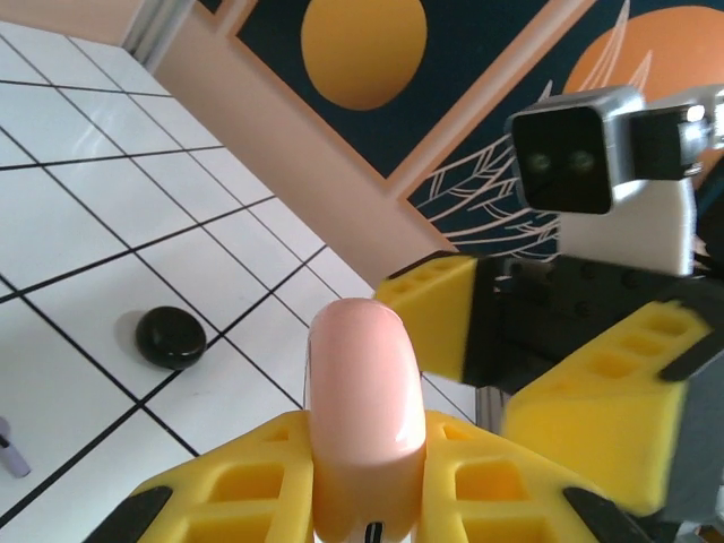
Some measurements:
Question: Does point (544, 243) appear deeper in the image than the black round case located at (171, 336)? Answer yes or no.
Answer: Yes

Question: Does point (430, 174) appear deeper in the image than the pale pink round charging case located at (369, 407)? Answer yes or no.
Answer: Yes

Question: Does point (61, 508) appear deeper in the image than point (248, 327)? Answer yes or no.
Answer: No

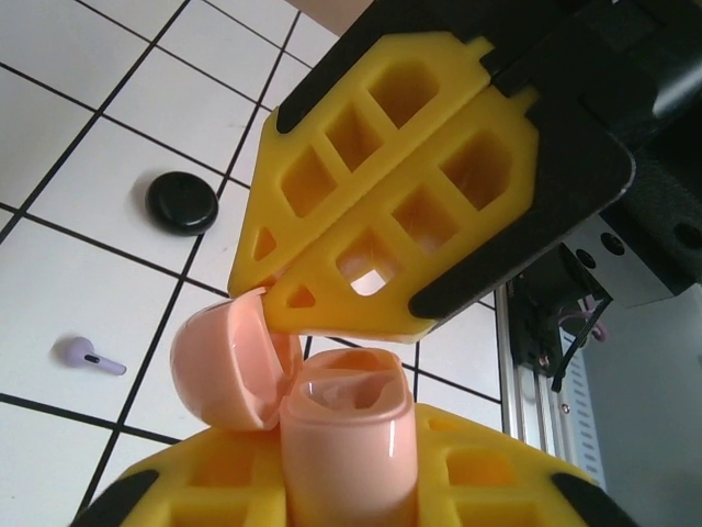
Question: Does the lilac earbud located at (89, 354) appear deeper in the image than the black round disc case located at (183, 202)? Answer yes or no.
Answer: No

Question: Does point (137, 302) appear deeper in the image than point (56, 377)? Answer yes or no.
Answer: Yes

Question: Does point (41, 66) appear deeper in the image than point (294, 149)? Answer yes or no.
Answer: Yes

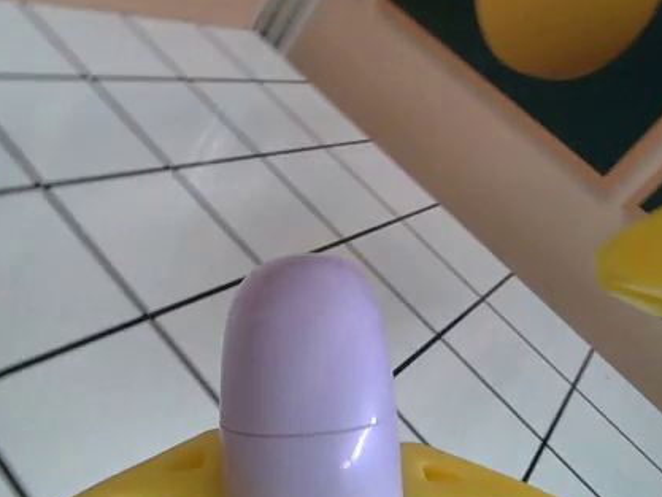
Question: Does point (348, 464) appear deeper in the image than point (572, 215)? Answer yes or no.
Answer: No

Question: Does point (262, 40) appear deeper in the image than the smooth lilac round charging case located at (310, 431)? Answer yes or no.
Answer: Yes

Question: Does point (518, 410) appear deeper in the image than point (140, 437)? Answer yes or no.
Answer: Yes

